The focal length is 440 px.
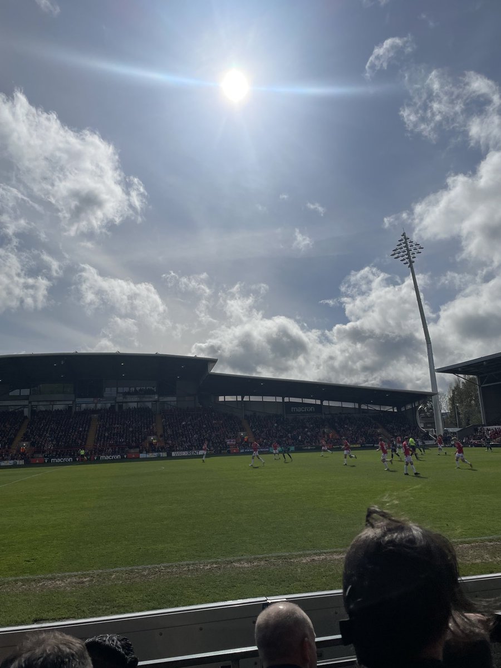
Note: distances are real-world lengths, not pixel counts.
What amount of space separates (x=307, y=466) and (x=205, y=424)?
1160 inches

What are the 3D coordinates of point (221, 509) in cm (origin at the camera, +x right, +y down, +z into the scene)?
(-81, 488, 1230)

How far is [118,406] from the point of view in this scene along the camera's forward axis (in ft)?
185

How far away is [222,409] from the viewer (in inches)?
2347

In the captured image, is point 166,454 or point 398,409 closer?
point 166,454

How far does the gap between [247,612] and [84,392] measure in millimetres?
56828

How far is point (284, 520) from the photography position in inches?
412

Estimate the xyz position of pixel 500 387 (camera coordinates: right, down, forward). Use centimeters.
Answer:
(2897, 617, 5141)

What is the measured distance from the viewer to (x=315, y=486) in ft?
54.3

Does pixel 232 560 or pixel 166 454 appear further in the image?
pixel 166 454

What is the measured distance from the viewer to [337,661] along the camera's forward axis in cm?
250

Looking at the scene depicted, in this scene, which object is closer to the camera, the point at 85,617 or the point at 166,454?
the point at 85,617

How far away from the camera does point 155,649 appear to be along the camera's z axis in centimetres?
340

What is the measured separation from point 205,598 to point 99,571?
233cm

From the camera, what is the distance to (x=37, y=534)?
10117mm

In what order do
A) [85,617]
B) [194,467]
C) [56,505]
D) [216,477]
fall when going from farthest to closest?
[194,467]
[216,477]
[56,505]
[85,617]

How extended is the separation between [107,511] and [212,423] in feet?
138

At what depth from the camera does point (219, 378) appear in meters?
52.6

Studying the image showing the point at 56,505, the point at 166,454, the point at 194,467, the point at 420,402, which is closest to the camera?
the point at 56,505

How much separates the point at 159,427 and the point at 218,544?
46.6 m

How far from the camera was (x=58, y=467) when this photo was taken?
3550 cm

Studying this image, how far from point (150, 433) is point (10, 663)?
172 feet

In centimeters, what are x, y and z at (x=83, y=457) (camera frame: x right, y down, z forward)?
(-1661, 1228, 4412)
